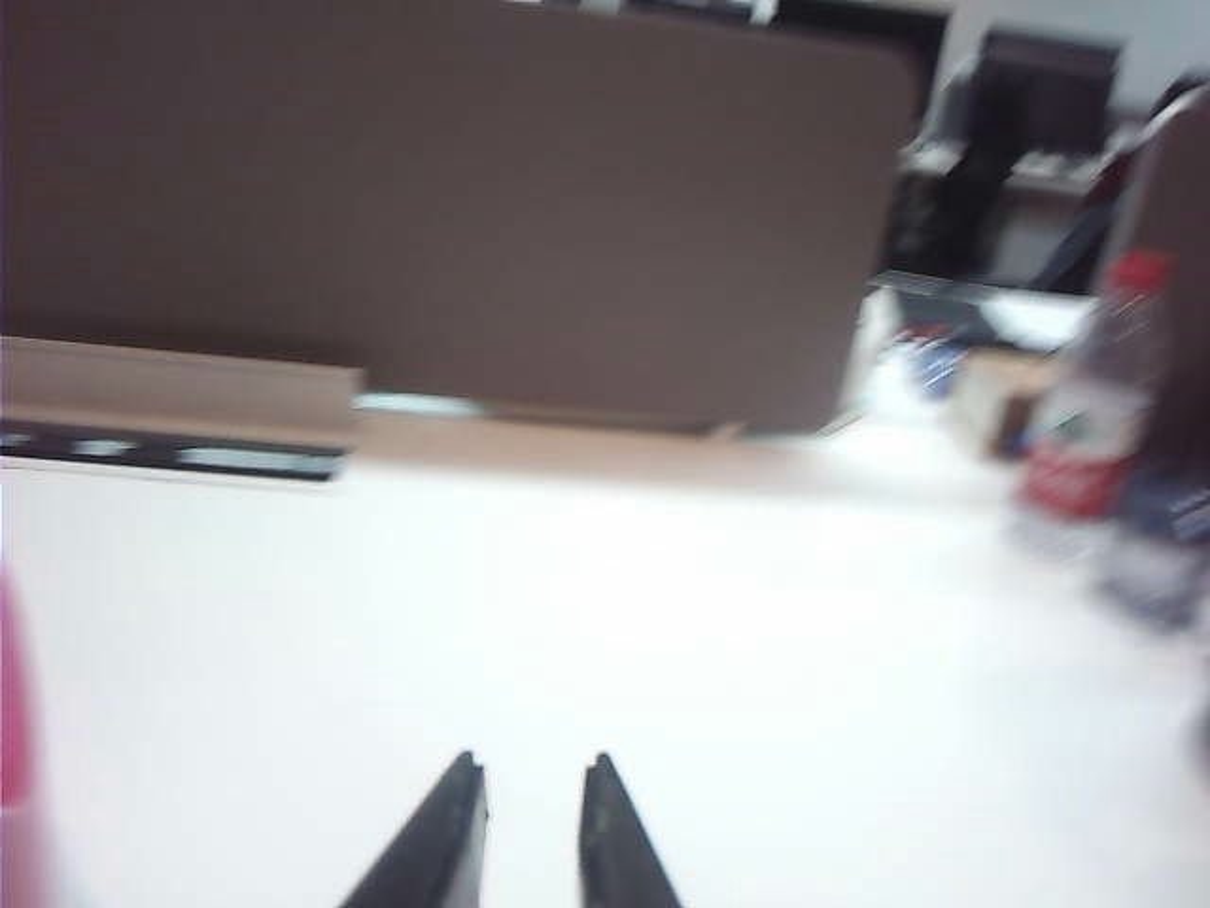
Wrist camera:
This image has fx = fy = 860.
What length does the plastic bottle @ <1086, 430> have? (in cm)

22.7 centimetres.

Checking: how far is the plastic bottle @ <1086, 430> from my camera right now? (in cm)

62.0 centimetres.

